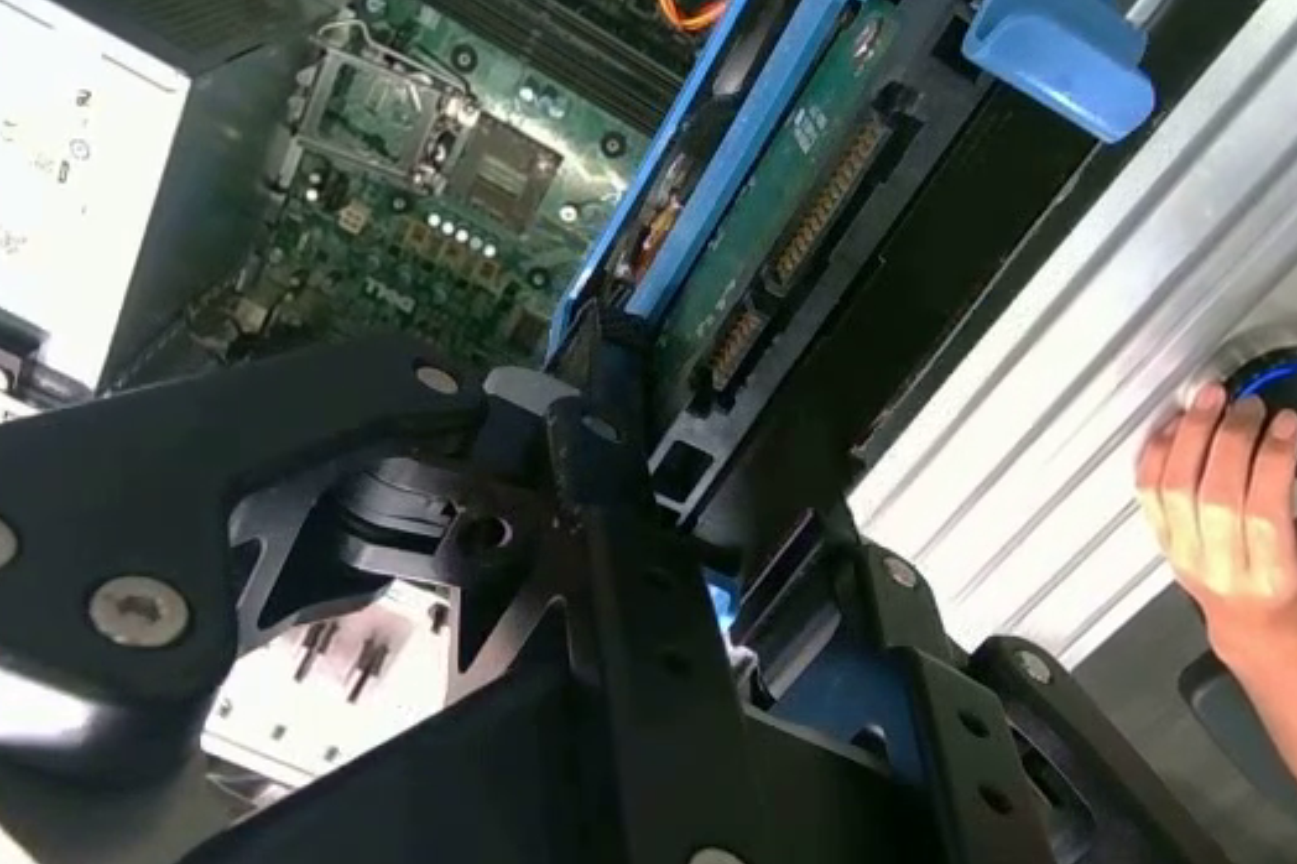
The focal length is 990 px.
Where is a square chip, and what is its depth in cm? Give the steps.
Position in the image: (506, 169)
Edge pixels: (464, 149), (542, 196)
Span in pixels = √((542 - 464)² + (196 - 149)²) = 91 px
True span ≈ 4.1 cm
Depth = focal length × true span / span in pixels = 990 × 4.1 / 91 = 44.6 cm
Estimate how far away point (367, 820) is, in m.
0.07
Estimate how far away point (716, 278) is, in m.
0.15
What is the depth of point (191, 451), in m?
0.08
